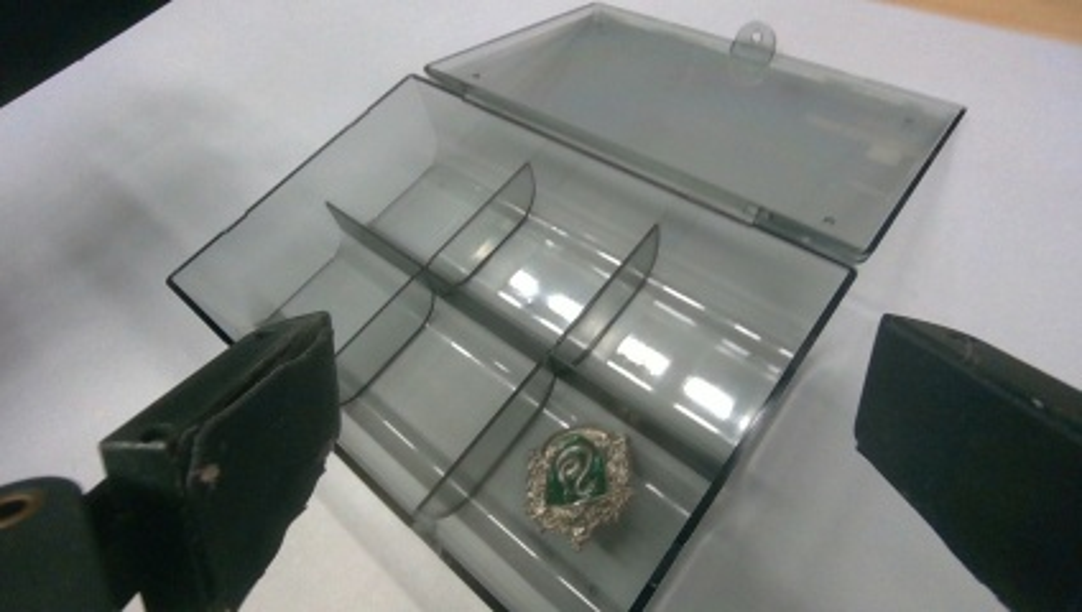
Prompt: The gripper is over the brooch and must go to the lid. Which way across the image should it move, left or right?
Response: right

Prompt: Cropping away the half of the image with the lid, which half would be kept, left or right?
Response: left

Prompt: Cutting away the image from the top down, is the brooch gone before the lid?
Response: no

